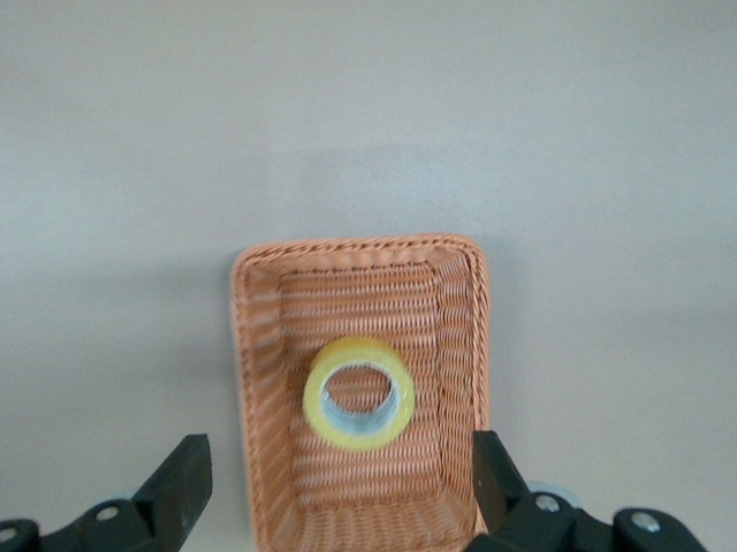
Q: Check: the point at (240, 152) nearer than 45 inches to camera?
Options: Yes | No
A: Yes
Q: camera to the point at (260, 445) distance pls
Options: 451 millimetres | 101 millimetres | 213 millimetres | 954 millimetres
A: 451 millimetres
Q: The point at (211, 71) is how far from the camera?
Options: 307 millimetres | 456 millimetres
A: 456 millimetres
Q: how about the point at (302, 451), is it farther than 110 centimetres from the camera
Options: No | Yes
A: No
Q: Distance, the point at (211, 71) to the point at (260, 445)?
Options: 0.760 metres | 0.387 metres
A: 0.387 metres
